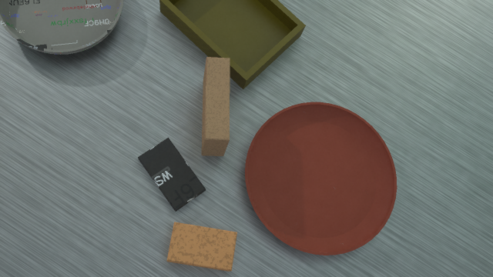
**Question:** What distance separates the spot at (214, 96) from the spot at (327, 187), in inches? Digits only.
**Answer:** 5.1

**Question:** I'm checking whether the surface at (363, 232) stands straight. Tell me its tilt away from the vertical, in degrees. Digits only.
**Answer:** 58

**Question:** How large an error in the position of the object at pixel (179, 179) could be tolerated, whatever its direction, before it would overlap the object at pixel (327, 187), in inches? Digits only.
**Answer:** 1.3

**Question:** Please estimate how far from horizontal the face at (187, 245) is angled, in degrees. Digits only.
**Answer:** 0

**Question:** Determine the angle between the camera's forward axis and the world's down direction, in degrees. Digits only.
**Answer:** 19

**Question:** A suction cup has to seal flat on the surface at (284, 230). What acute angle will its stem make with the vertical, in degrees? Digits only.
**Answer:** 27

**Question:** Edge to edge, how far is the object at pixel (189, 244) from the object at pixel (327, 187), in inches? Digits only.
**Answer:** 0.9

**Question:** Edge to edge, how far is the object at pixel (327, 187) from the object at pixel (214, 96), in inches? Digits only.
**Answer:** 0.7

